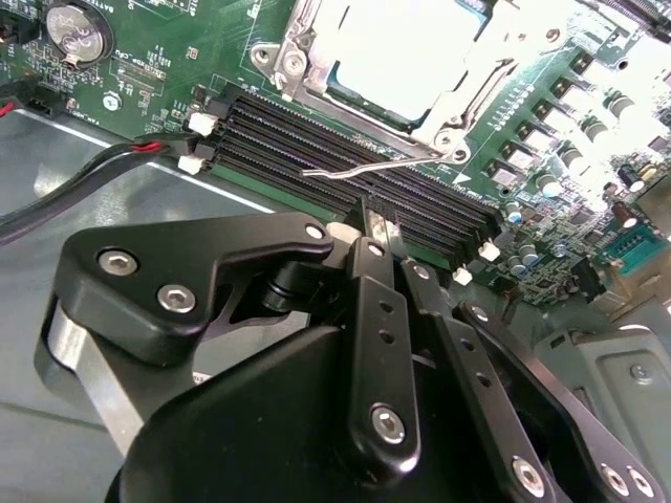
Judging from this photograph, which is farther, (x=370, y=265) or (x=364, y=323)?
(x=370, y=265)

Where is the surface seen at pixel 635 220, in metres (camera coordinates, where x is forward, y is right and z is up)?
(0.193, 0.142, 0.013)

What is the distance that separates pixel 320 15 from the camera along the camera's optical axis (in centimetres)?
14.5

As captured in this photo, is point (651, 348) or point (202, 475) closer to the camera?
point (202, 475)

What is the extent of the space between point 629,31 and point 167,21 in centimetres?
17.2

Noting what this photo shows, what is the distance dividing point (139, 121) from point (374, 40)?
0.108 metres

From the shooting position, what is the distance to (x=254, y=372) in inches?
2.78

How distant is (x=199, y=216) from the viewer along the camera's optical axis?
185 mm

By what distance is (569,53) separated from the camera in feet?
0.512

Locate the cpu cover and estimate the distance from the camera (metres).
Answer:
(299, 47), 0.154 metres

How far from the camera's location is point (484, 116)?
17.4 centimetres

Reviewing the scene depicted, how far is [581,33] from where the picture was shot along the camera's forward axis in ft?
0.495

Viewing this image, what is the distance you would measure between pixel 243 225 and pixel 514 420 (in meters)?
0.072

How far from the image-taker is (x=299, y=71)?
159 mm

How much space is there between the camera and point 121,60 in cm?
16.6

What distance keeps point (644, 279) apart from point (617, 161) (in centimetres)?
6.5

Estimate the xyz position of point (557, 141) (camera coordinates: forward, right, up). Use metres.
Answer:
(0.180, 0.097, 0.047)

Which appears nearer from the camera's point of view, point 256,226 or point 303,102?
point 256,226
